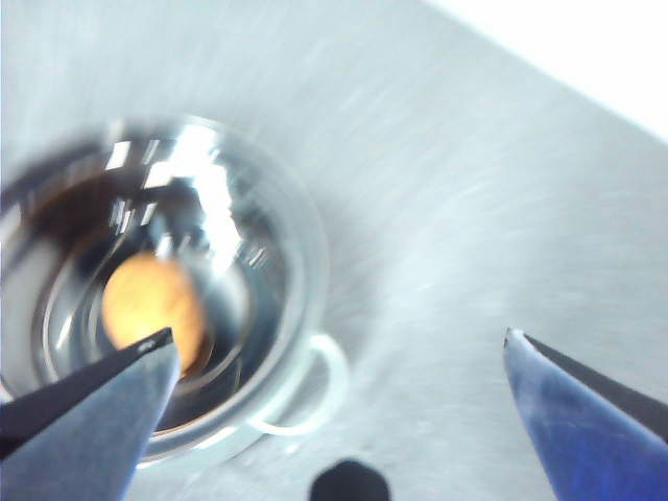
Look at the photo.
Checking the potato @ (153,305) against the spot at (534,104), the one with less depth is the potato @ (153,305).
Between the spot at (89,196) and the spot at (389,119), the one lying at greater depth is the spot at (389,119).
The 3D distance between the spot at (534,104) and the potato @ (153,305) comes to 50.1 centimetres.
